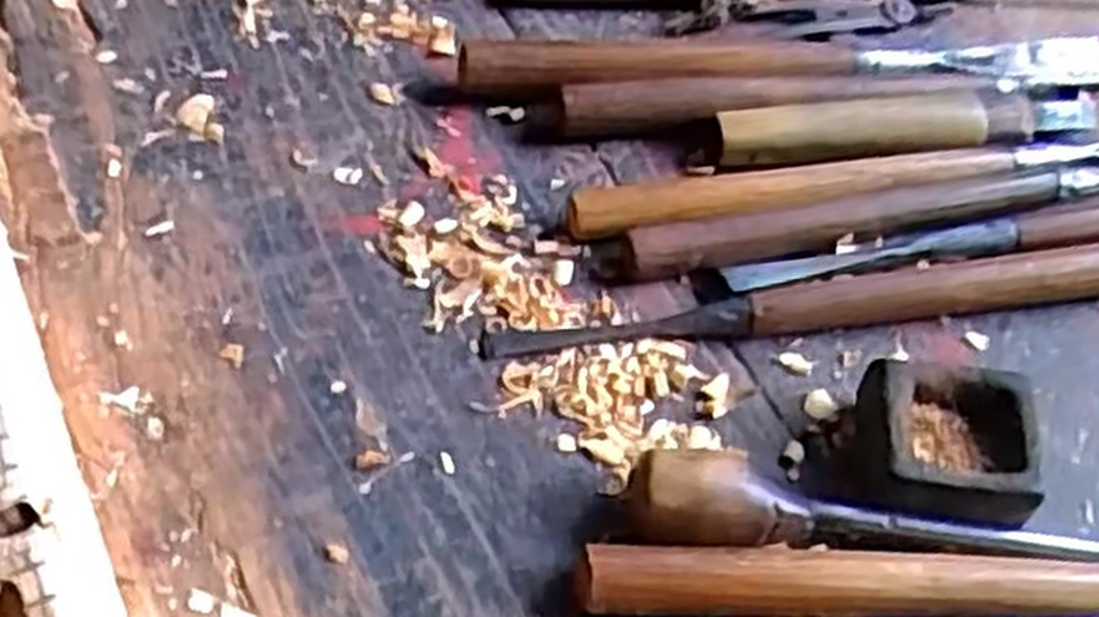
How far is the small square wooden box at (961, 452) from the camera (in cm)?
35.2
